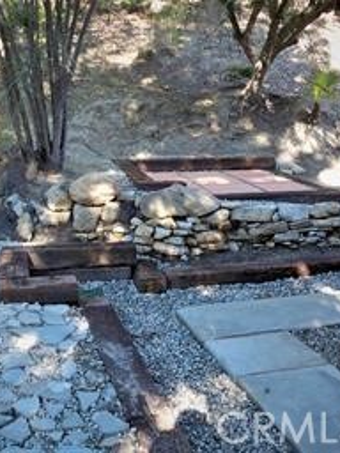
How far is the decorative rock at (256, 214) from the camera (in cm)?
532.0
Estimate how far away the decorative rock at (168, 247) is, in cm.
517.0
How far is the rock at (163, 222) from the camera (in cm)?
612.0
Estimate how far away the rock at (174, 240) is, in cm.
520.0
